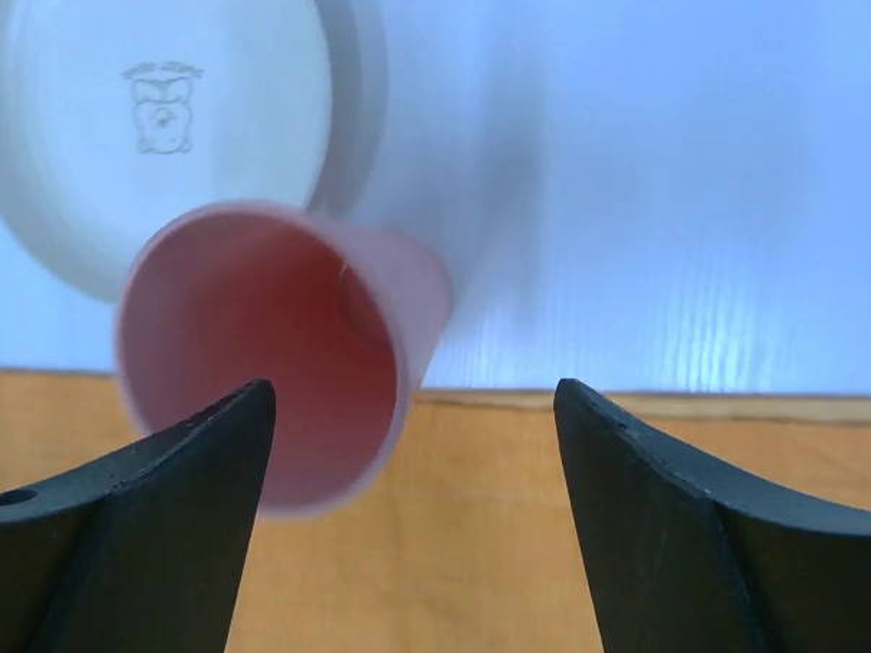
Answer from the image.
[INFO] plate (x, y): 227,46
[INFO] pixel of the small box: can't see any small box
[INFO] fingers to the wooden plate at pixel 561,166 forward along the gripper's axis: not found
